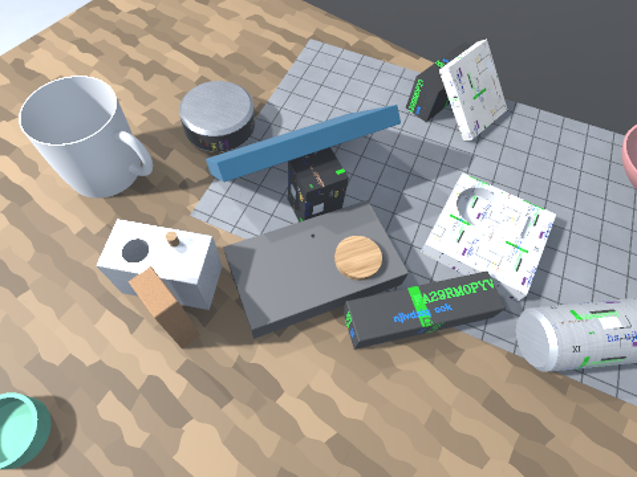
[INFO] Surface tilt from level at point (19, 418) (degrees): 0
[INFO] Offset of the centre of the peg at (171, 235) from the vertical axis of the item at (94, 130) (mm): 168
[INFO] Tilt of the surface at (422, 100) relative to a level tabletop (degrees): 90
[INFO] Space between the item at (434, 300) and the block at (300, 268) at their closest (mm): 4
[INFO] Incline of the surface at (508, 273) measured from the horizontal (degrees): 0
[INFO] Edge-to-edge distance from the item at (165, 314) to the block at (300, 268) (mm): 45
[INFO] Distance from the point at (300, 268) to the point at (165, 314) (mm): 132
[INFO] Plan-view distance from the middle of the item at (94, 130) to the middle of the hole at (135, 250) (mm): 156
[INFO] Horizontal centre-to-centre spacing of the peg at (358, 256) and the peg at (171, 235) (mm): 162
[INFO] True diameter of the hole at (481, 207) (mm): 50
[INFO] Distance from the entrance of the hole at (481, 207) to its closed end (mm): 14
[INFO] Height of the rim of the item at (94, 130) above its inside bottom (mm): 86
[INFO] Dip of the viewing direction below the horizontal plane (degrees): 61
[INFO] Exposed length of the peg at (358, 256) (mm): 7
